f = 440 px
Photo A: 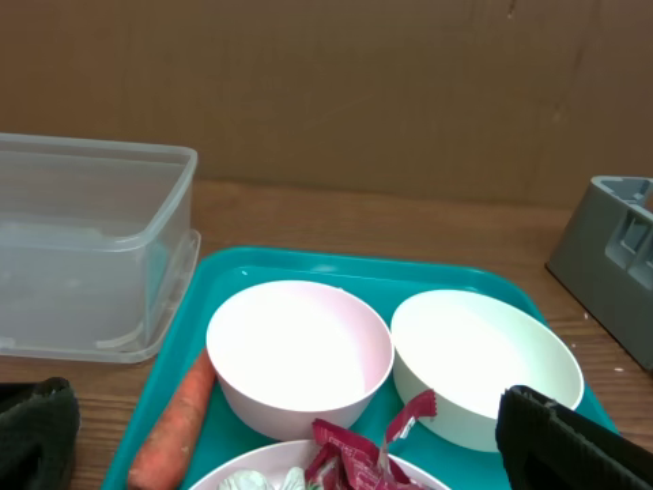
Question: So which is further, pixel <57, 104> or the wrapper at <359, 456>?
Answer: pixel <57, 104>

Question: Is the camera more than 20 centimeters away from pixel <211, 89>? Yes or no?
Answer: Yes

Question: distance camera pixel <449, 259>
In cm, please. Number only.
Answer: 49.5

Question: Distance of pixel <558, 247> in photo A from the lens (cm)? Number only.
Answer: 48.7

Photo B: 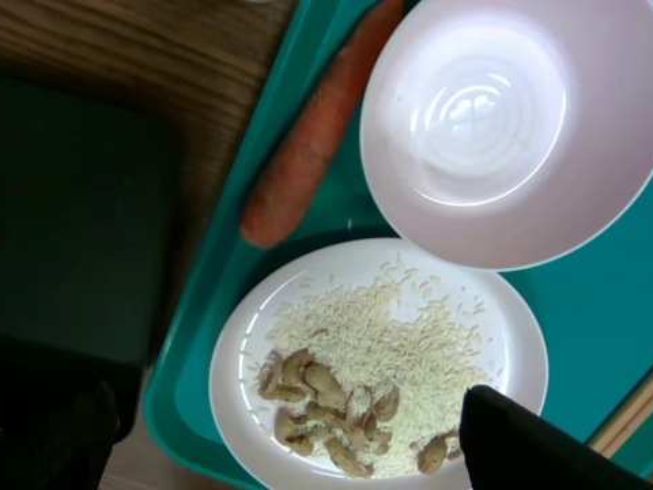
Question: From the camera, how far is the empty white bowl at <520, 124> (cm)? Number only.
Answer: 22.1

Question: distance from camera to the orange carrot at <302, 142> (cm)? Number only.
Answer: 19.7

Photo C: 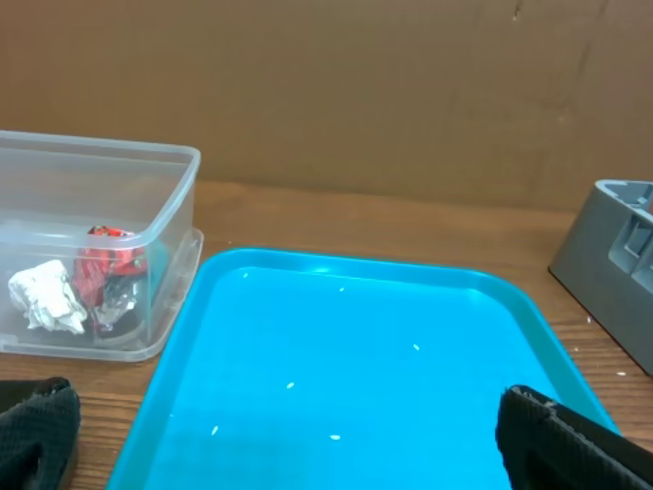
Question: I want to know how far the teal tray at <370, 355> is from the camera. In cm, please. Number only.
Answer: 34.3

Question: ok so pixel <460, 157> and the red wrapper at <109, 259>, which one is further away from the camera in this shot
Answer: pixel <460, 157>

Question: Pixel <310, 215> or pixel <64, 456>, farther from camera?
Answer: pixel <310, 215>

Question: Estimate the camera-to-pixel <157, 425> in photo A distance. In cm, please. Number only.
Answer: 23.9

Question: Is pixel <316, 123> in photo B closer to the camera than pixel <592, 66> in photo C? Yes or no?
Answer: Yes

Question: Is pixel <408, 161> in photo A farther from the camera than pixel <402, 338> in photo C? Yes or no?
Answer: Yes

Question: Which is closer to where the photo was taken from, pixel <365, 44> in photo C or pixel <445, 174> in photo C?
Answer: pixel <365, 44> in photo C

